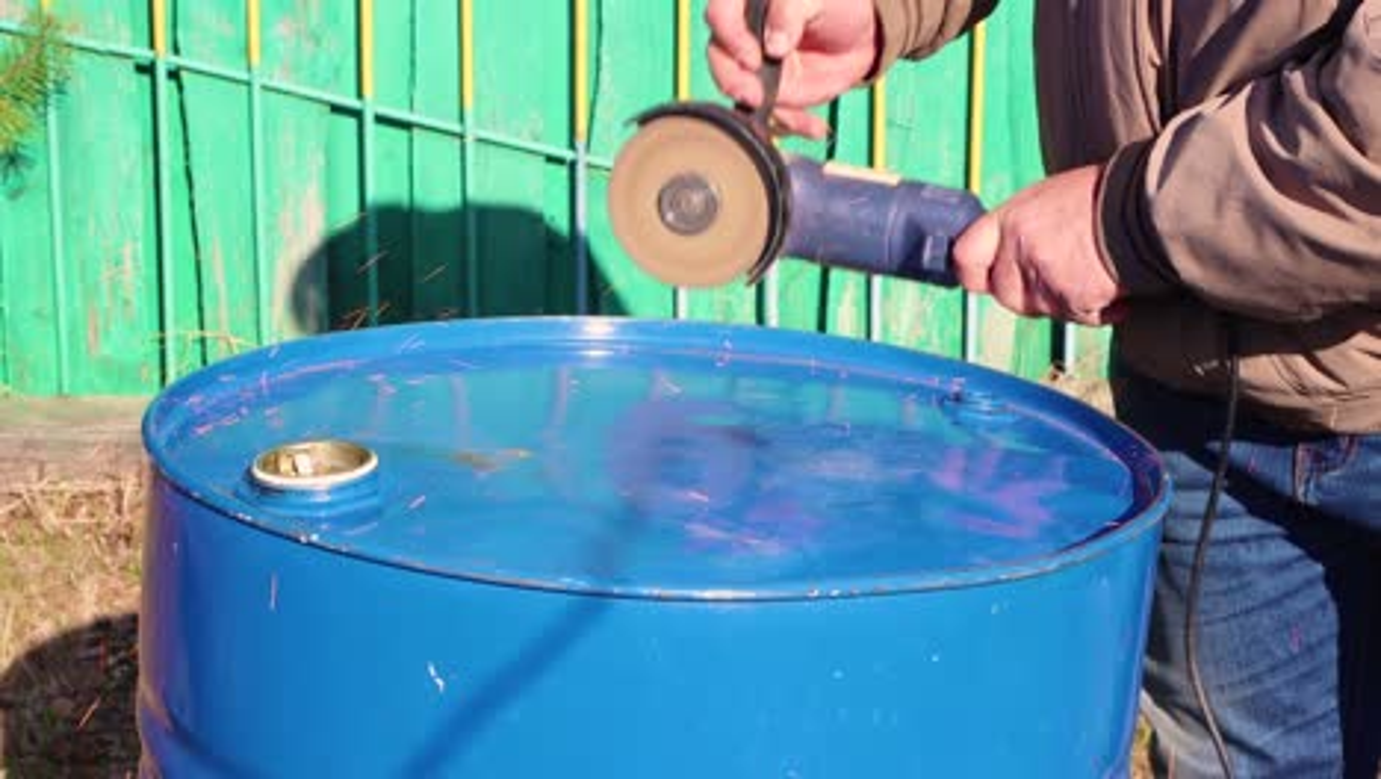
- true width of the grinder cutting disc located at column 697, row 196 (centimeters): 11.2
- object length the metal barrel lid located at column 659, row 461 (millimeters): 587
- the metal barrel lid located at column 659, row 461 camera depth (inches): 58.6
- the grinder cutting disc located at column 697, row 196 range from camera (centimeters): 161.0
